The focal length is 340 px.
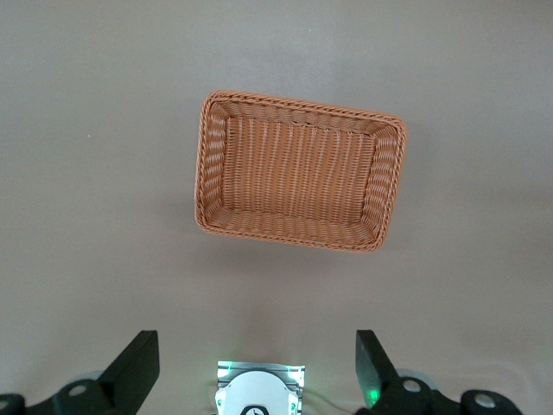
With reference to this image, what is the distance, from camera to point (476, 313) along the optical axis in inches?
27.97

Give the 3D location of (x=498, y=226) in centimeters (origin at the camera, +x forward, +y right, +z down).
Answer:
(66.0, 43.5, 2.9)

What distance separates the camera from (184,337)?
716 mm

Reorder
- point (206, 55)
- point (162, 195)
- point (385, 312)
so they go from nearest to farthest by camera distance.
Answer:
point (206, 55), point (162, 195), point (385, 312)

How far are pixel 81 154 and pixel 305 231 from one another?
0.436 m

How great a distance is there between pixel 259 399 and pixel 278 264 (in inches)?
11.10

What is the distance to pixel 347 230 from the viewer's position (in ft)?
2.089

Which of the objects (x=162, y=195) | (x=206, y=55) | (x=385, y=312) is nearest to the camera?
(x=206, y=55)

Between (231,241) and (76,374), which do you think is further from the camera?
(76,374)

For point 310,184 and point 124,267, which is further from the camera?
point 124,267

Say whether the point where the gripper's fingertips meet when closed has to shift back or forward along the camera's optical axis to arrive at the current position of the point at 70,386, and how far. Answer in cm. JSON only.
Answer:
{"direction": "back", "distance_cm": 6.1}

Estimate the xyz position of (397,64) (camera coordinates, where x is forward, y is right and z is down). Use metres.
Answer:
(0.580, 0.207, -0.256)

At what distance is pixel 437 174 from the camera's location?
63.1 cm

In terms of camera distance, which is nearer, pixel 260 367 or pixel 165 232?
pixel 165 232

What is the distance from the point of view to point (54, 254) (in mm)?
663

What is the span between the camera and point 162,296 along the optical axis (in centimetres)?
69.0

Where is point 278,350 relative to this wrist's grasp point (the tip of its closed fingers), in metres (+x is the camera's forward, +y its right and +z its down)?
(0.563, 0.009, 0.241)

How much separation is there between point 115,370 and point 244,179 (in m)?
0.522

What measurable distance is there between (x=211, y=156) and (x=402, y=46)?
0.379 meters

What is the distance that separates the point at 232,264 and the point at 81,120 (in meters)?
0.382

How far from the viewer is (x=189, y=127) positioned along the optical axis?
603 mm

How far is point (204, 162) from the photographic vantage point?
55.7 centimetres

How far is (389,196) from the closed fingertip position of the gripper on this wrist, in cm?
46.8

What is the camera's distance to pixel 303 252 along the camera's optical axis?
26.31 inches

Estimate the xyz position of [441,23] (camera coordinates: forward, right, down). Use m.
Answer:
(0.564, 0.277, -0.319)

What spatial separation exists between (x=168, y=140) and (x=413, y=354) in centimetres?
67.9

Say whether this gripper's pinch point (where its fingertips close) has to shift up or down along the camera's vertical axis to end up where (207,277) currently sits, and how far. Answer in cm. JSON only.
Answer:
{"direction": "down", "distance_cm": 7.1}
